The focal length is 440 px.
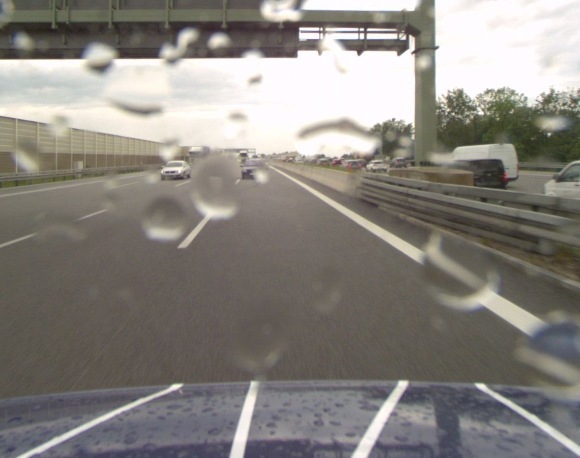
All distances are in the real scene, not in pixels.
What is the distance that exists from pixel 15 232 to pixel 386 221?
8.95m

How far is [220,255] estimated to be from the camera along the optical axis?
300 inches

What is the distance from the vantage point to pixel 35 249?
27.0ft

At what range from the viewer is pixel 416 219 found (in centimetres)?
982

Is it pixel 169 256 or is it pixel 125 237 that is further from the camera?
pixel 125 237

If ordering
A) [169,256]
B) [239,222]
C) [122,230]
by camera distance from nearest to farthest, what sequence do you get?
[169,256]
[122,230]
[239,222]

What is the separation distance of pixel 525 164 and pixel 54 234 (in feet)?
84.8

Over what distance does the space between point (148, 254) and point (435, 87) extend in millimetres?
11472

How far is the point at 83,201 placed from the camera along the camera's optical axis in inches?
687

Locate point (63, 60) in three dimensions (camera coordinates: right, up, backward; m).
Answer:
(-8.76, 6.47, -15.51)

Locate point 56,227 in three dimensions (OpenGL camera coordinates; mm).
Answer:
(-5963, 40, -10802)

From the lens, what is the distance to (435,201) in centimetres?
878

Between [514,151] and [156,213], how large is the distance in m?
22.2

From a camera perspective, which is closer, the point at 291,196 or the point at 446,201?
the point at 446,201

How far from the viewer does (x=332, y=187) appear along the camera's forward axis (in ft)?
66.7

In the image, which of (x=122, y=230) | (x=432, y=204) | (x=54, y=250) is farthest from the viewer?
(x=122, y=230)

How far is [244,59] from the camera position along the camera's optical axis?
52.8ft

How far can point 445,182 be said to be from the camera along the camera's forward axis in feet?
43.3

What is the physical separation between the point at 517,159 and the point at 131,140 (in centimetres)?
6194

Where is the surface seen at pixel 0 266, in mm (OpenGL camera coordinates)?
(-4666, -604, -6864)

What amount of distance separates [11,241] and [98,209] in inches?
214

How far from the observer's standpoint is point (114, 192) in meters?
22.1
